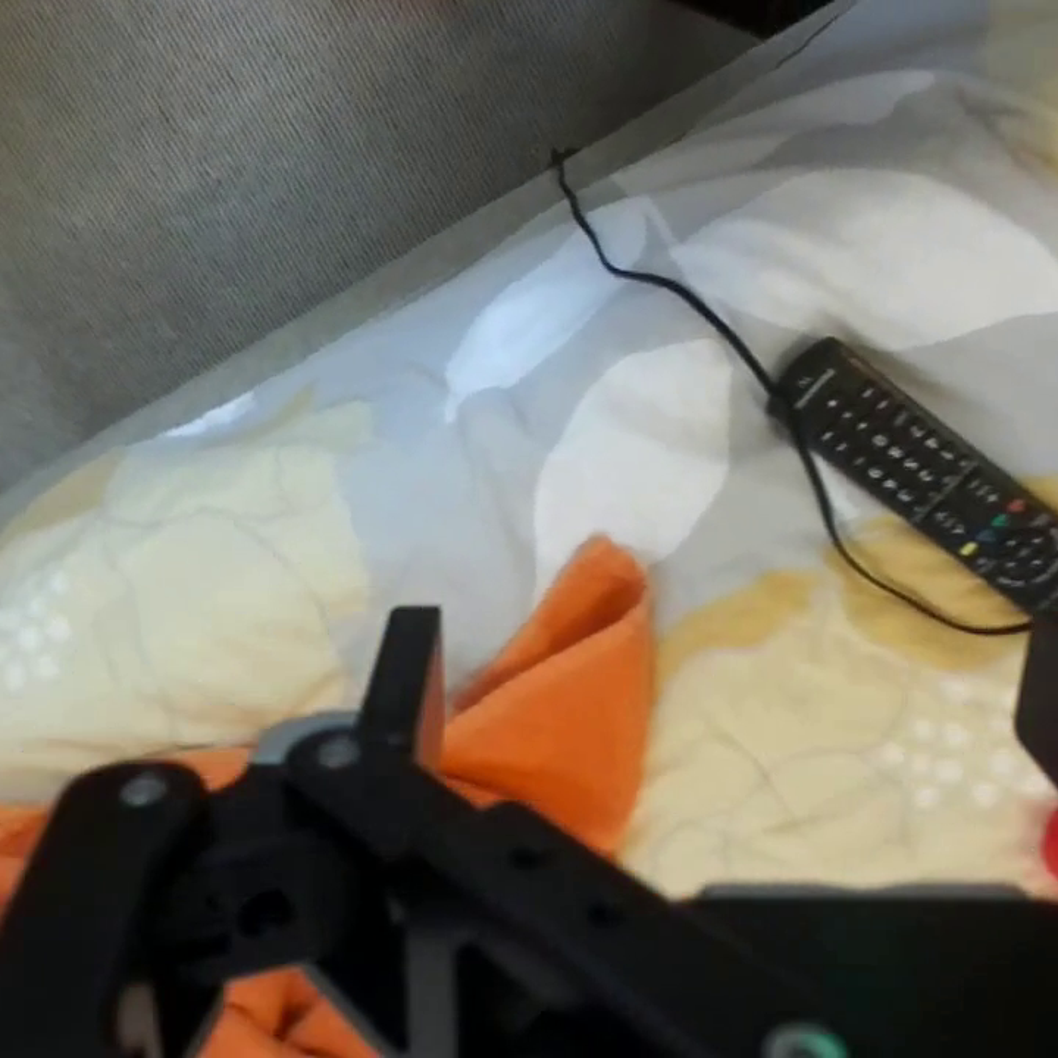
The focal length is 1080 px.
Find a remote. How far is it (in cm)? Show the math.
Location: (944, 475)
Endpoints: (911, 525), (973, 447)
Size in pixels = √((973 − 911)² + (525 − 447)²) = 100 px
Physical size ≈ 5.0 cm
Depth = focal length × physical size ÷ size in pixels = 1080 × 5.0 ÷ 100 = 54.0 cm
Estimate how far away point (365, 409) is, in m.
0.621
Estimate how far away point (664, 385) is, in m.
0.553
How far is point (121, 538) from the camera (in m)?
0.636
